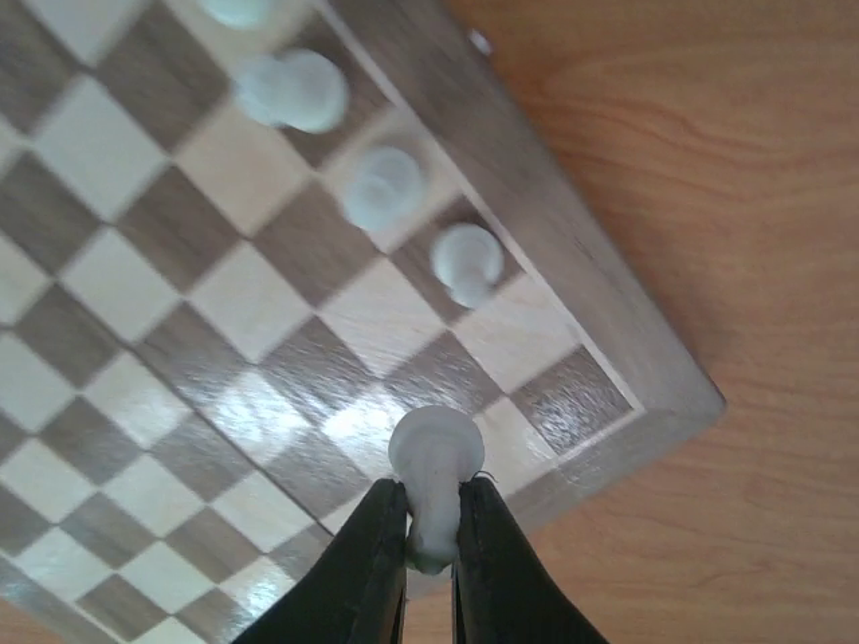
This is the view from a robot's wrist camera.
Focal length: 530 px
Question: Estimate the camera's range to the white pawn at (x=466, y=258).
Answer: 15.0 cm

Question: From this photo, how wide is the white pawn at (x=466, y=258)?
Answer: 2.0 cm

